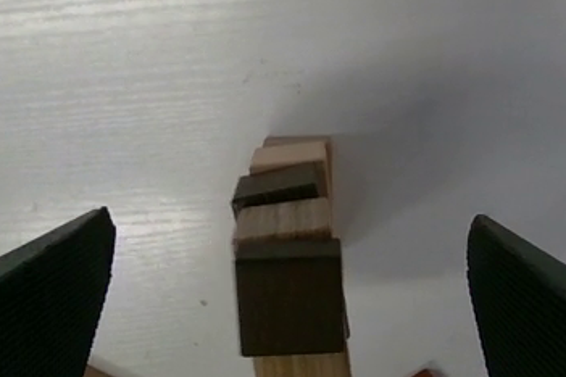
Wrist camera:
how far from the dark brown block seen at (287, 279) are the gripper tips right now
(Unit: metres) 0.028 m
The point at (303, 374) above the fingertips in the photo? no
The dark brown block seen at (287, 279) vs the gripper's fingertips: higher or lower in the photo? lower
